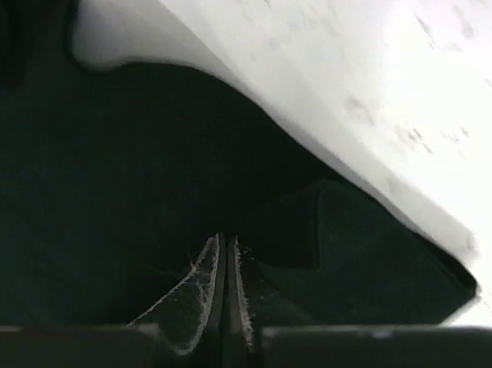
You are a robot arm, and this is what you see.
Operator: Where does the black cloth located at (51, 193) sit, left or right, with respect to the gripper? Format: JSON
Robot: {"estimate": "left"}
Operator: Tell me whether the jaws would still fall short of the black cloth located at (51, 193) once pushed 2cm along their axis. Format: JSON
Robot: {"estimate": true}
